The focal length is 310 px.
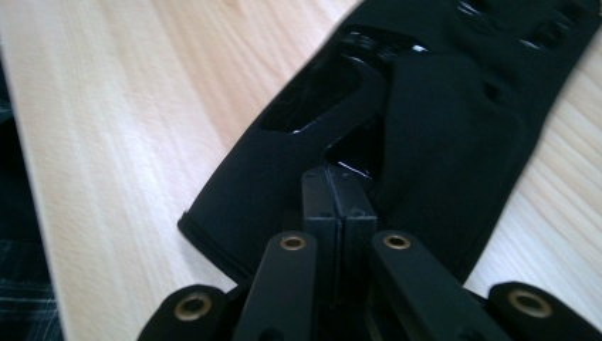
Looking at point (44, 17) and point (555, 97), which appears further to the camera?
point (44, 17)

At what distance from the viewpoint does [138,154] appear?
0.446ft

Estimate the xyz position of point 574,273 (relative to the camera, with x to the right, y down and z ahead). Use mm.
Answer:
(95, 36, 107)

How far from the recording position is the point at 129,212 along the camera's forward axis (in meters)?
0.126

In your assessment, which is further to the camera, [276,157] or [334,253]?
[276,157]

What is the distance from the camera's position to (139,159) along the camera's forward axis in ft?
0.443

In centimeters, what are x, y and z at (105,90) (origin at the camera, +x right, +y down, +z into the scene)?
(-9.6, -3.9, 15.0)

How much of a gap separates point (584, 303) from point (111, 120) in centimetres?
20.0

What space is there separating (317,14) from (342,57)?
3.9 cm

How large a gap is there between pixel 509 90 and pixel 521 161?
0.031m

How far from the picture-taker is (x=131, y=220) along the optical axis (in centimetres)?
12.5

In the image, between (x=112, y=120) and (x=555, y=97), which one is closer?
(x=555, y=97)

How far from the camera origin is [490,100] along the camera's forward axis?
0.116m

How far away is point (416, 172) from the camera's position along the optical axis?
0.335 feet

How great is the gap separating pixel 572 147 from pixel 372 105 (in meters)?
0.083

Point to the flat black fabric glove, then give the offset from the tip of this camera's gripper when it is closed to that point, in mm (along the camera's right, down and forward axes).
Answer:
[442, 120], offset (43, -25, 0)

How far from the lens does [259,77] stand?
0.147 metres

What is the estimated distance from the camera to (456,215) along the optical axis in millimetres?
95
